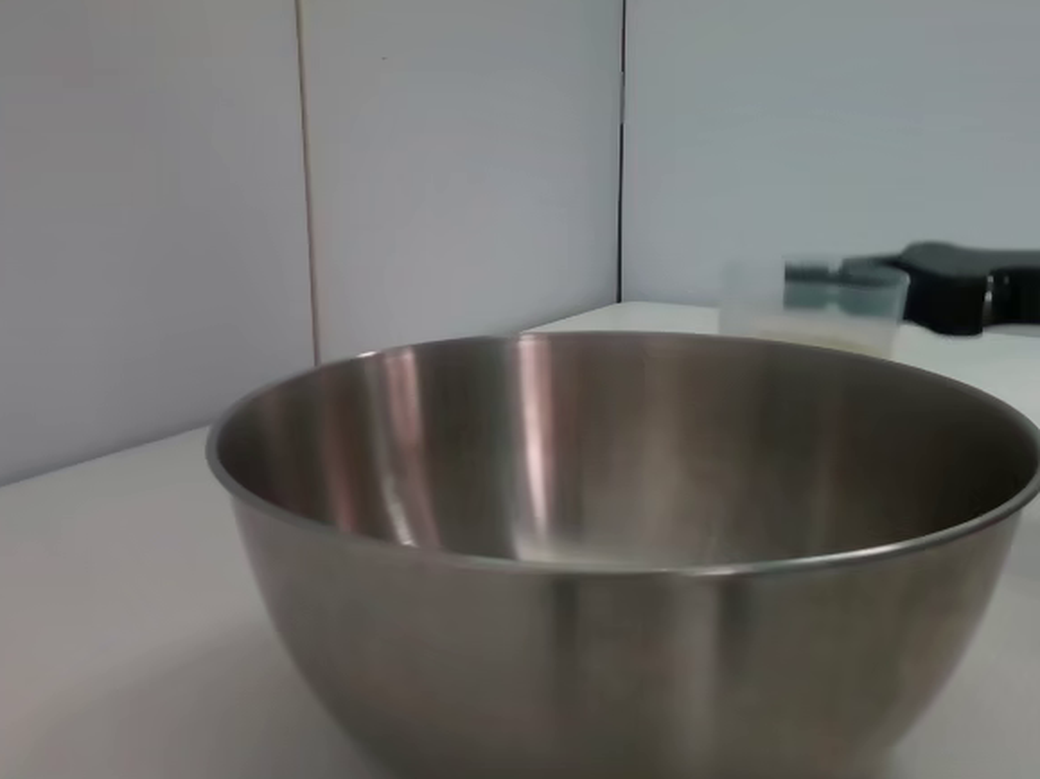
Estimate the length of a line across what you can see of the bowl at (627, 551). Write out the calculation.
Physical size ~ 16.3 cm
Edge pixels: (252, 568), (1001, 568)
Size in the image = 1001 - 252 = 749 px
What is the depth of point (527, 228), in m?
0.864
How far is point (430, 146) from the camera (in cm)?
75.6
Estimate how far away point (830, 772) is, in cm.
23.7
